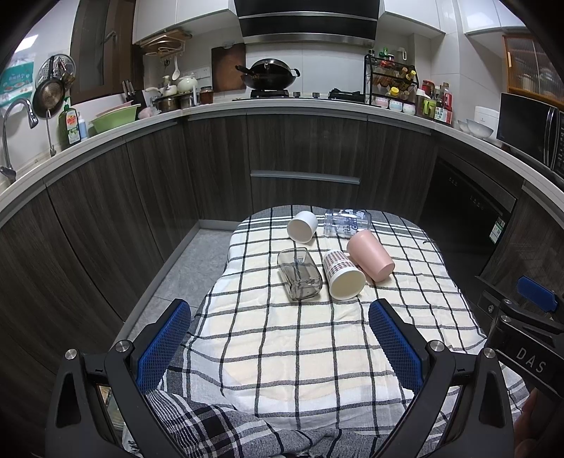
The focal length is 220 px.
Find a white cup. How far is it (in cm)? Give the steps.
Location: (302, 226)
Opposite edges: (294, 240), (310, 211)
Span in pixels = √((310 - 294)² + (240 - 211)²) = 33 px
Physical span ≈ 8.4 cm
Depth = focal length · physical span / span in pixels = 220 · 8.4 / 33 = 56.0 cm
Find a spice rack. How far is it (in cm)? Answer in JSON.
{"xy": [391, 85], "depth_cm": 102.4}
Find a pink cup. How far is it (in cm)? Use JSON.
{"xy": [370, 255], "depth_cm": 43.4}
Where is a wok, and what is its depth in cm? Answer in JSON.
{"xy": [268, 76], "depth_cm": 94.4}
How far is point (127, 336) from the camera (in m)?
0.746
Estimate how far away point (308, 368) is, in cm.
29.3
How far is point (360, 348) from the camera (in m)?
0.314
